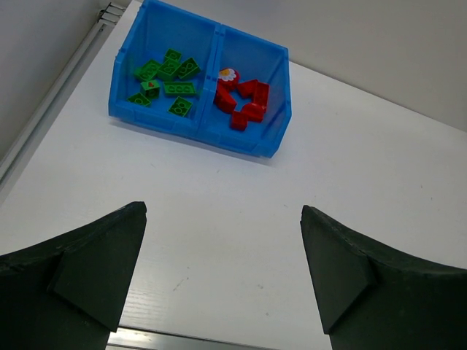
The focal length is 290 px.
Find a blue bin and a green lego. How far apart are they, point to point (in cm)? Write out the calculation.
Blue bin: pixel (163, 27), depth ≈ 57.5 cm
Green lego: pixel (140, 100), depth ≈ 52.4 cm
Difference in the image plane ≈ 16.4 cm
Depth difference = 57.5 − 52.4 = 5.1 cm
Total distance = √(difference in the image plane² + depth difference²) = √(16.4² + 5.1²) = 17.2 cm
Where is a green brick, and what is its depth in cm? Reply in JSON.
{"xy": [188, 69], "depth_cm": 60.7}
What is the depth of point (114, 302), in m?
0.112
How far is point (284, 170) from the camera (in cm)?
58.5
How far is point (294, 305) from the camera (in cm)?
45.3
